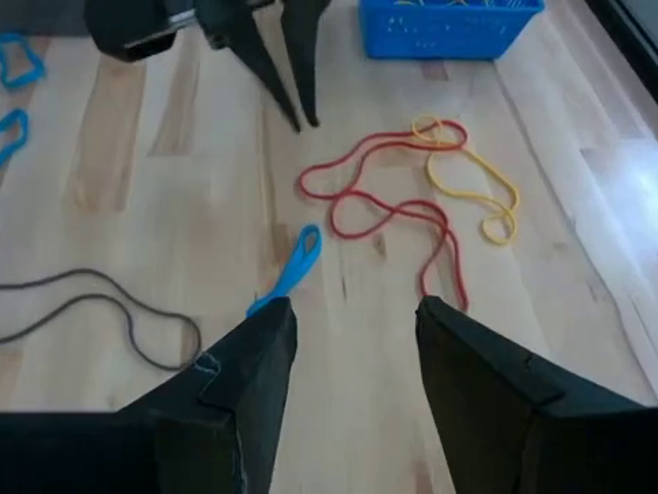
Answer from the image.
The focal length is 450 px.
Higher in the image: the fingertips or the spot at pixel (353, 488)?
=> the fingertips
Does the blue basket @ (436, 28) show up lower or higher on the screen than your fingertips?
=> higher
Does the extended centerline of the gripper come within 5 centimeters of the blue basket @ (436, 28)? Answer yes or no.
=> no
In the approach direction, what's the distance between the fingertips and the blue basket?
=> 31.8 centimeters
